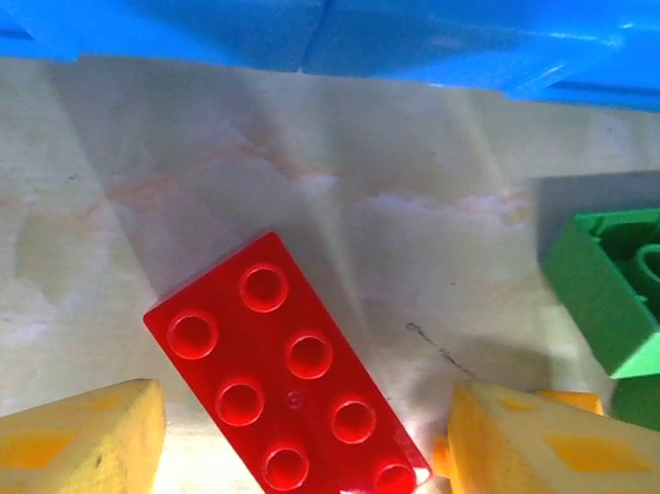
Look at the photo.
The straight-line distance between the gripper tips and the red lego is 0.2 cm.
